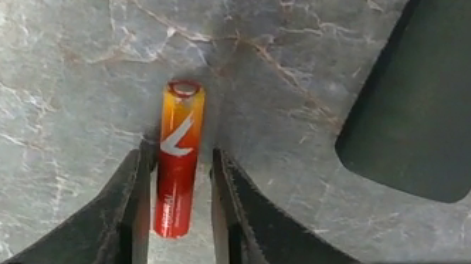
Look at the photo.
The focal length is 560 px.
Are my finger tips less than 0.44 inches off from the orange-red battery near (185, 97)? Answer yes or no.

no

